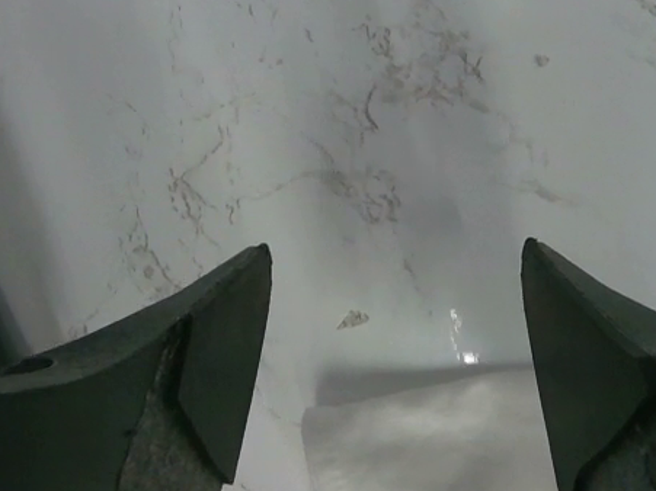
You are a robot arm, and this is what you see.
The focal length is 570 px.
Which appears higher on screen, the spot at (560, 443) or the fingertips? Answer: The fingertips.
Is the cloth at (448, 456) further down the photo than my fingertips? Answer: Yes.
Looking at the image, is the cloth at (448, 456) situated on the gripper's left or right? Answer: Right.
